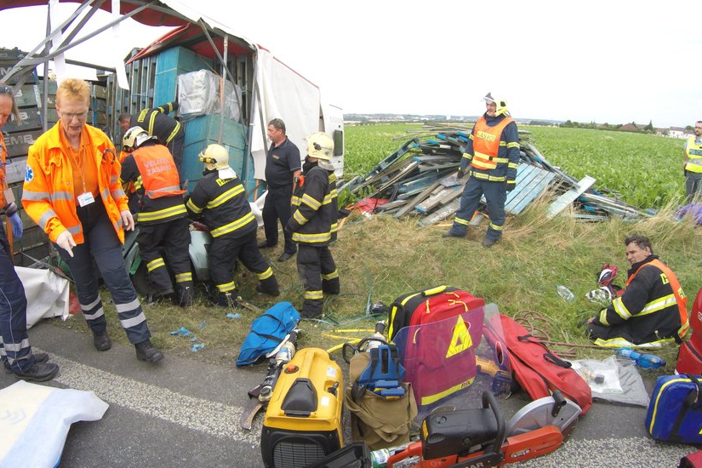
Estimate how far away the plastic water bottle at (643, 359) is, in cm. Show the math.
Endpoints: (615, 352), (664, 365)
Actual size ~ 41.4 cm
Size in pixels = sqrt((664 - 615)**2 + (365 - 352)**2) = 51 px
Focal length ~ 480 px
Distance from the camera = focal length * actual size / size in pixels = 480 * 41.4 / 51 = 389.6 cm
